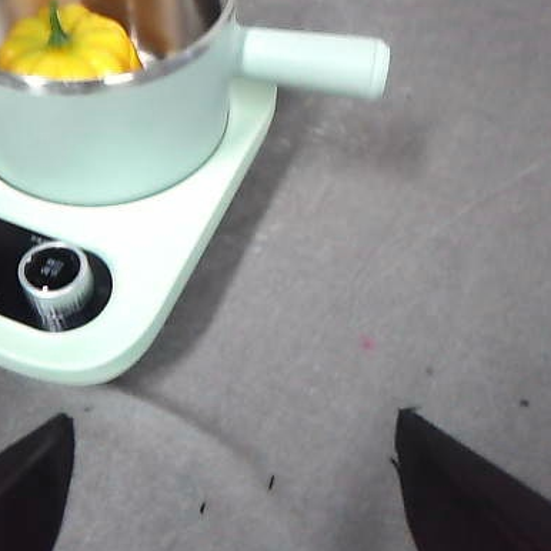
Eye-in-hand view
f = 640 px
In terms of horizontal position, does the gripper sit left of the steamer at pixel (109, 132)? no
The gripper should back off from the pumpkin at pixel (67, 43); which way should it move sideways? right
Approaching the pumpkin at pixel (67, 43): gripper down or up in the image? up
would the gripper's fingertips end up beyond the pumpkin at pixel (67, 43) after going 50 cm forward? yes
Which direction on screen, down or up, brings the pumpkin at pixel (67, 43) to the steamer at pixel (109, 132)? down
